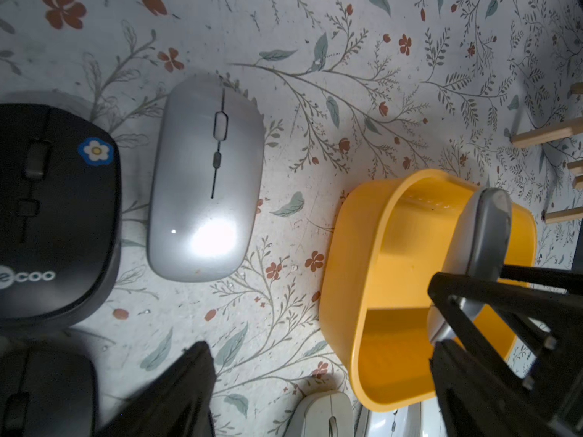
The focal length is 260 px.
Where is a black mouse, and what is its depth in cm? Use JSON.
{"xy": [37, 163], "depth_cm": 10.6}
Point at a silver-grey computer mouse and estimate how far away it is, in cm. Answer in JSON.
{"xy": [208, 171], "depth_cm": 14.2}
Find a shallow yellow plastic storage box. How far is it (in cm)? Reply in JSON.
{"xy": [398, 216], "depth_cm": 24.8}
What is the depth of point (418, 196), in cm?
24.9
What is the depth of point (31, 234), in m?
0.10
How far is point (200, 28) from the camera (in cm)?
15.0
